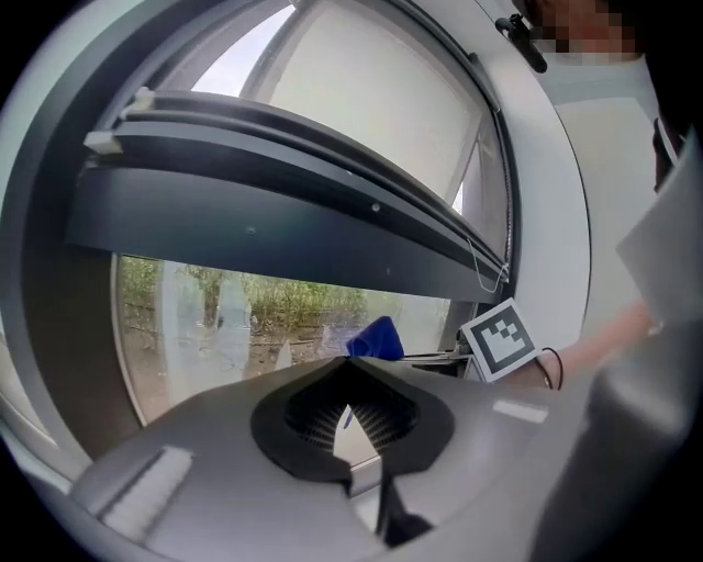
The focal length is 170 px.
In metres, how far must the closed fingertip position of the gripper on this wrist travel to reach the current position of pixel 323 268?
0.075

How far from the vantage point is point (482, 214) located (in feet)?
1.657

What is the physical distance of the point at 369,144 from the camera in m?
0.382

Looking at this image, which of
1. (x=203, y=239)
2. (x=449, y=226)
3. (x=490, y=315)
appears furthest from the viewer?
(x=449, y=226)

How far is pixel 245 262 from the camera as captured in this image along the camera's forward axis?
0.109 metres

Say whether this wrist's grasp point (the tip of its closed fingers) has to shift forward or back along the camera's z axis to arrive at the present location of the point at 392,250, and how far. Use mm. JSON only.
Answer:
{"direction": "forward", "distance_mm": 63}

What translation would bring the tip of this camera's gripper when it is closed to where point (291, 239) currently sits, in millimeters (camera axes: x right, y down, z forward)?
(-53, -84, 12)

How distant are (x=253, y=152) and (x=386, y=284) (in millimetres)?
163

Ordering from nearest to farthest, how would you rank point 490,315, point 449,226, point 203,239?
point 203,239 → point 490,315 → point 449,226

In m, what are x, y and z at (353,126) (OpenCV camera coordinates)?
(0.009, -0.405, 0.346)

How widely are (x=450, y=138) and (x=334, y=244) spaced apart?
760 mm

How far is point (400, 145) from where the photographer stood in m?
0.418

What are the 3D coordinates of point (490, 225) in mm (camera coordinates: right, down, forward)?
(501, -192, 471)

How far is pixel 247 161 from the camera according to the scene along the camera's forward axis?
3.39 inches

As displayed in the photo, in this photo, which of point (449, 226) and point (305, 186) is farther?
point (449, 226)

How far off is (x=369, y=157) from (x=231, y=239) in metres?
0.133

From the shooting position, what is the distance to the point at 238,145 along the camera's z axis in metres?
0.077

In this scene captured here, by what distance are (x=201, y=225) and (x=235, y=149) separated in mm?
56

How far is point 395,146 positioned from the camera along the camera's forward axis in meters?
0.413

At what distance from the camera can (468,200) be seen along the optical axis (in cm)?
56.8

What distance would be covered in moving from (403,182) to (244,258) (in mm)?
163

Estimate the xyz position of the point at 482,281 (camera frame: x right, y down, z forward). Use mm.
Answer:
(311, 5, 327)

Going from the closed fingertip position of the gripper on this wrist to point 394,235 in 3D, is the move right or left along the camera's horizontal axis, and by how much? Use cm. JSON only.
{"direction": "right", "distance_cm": 4.0}

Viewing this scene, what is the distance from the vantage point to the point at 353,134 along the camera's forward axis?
1.165ft

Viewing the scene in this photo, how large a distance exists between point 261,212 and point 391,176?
12.2 centimetres

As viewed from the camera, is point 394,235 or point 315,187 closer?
point 315,187

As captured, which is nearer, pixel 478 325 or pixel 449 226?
pixel 478 325
